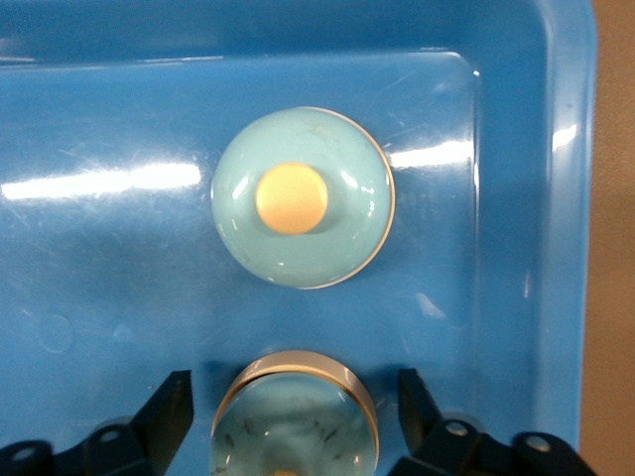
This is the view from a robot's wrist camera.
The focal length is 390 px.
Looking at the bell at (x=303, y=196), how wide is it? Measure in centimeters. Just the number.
5.8
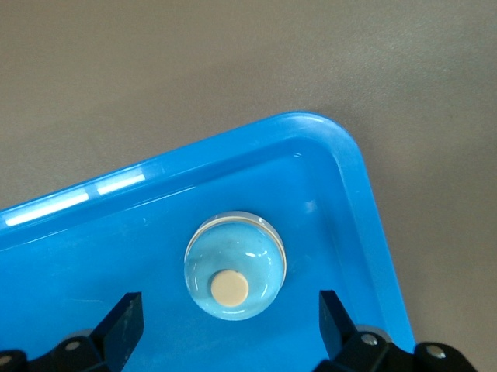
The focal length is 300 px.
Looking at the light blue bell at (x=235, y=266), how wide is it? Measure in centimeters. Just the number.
6.0
